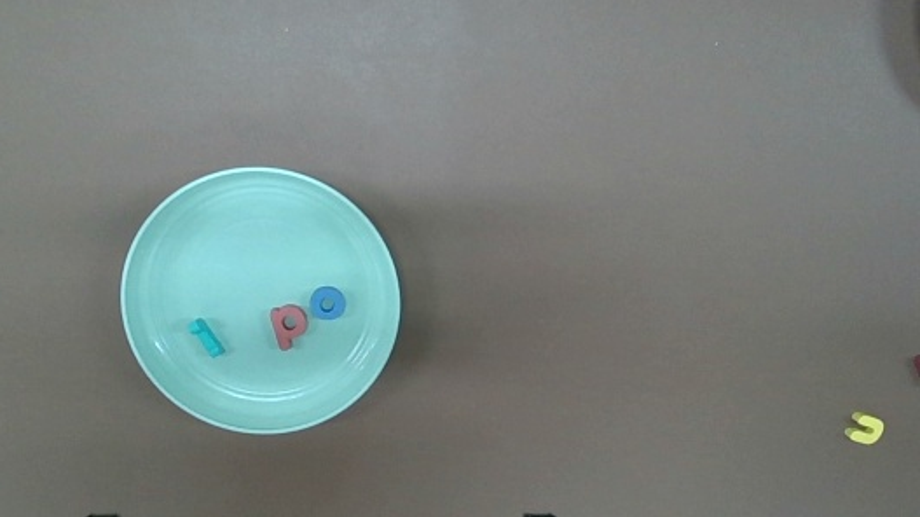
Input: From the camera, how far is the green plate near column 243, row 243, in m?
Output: 0.493 meters
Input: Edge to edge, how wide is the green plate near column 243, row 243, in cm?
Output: 19.9 centimeters
